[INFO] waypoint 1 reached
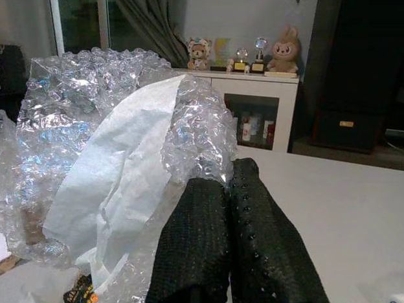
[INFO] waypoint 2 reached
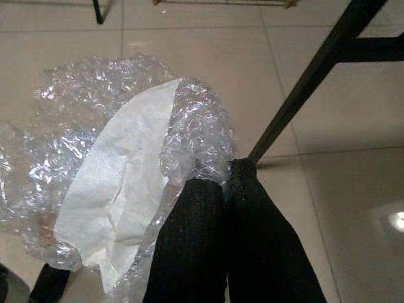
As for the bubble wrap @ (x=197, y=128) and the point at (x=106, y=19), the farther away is the point at (x=106, y=19).
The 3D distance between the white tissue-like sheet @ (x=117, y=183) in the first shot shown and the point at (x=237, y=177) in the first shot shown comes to 2.1 inches.
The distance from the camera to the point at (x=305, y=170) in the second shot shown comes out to 30.5 inches.
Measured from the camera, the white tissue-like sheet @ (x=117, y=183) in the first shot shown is 4.4 inches away.
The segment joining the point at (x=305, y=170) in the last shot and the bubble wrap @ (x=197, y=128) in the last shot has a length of 29.5 inches.
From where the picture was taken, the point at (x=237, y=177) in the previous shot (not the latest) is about 3.4 inches away.
